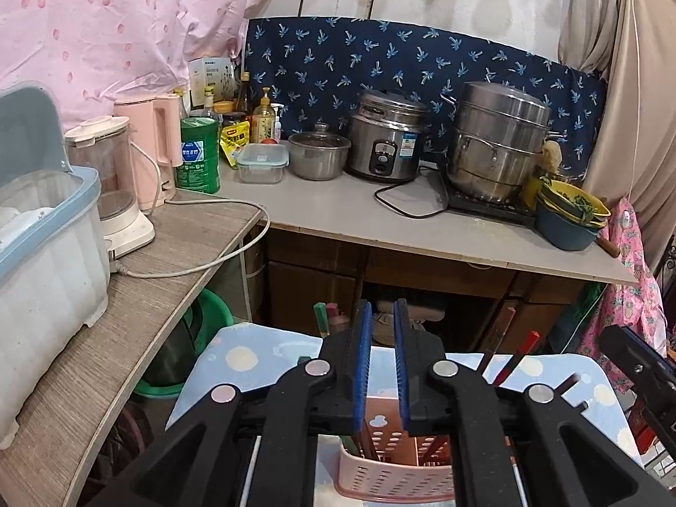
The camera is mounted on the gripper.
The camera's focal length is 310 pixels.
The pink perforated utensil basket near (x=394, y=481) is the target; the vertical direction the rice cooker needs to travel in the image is down.
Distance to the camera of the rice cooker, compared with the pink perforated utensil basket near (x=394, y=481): farther.
